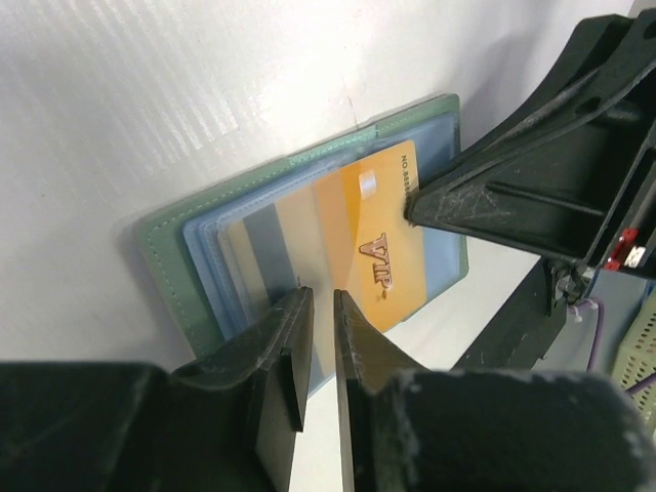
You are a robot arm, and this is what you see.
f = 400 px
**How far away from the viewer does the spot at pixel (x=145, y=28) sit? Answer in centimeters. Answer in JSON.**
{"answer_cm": 10.3}

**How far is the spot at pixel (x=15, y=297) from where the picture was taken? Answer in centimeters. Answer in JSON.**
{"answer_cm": 10.0}

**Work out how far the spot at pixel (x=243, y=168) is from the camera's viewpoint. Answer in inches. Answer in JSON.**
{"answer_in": 5.2}

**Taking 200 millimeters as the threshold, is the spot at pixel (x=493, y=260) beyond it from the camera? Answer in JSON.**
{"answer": true}

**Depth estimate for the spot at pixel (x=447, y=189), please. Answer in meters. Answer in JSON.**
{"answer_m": 0.168}

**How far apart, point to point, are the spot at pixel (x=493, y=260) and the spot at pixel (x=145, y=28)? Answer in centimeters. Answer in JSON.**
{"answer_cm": 24.6}

